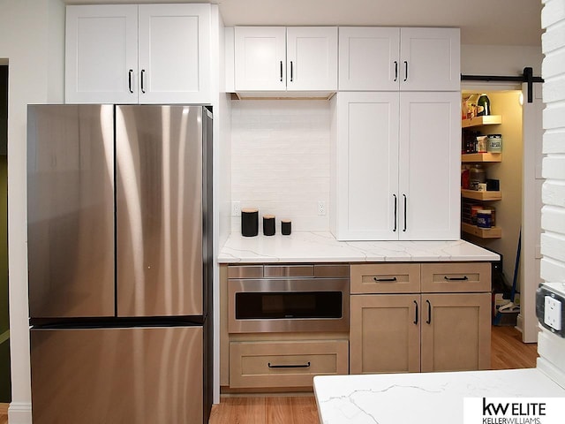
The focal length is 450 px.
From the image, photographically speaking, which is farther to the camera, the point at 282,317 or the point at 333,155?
the point at 333,155

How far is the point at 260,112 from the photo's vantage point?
3455 millimetres

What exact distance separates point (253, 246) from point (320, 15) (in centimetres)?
155

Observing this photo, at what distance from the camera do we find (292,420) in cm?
260

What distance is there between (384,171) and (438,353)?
1.22m

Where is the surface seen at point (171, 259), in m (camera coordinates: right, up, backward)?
(-0.59, -0.25, -2.40)

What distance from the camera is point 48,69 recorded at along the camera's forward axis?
2568 mm

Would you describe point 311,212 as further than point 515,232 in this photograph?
No

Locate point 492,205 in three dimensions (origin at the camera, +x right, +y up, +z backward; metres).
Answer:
(2.13, 0.07, -4.60)

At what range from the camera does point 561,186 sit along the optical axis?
1205 mm

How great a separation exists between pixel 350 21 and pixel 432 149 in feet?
3.34

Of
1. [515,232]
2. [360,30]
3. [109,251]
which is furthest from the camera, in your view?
[515,232]

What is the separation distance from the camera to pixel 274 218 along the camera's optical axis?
11.2ft

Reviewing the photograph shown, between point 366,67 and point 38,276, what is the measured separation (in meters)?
2.38

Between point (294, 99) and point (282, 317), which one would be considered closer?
point (282, 317)

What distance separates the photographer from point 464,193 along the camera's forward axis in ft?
15.3

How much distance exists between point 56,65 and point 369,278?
7.35ft

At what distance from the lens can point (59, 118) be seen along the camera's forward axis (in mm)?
2363

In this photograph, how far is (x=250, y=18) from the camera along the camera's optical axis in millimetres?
2953

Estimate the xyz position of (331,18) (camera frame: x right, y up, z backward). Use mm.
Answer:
(316, 1251, -2926)

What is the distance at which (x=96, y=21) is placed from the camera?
8.96ft

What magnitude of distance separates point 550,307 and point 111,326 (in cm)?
209

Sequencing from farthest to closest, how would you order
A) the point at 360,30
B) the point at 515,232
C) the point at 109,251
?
the point at 515,232, the point at 360,30, the point at 109,251
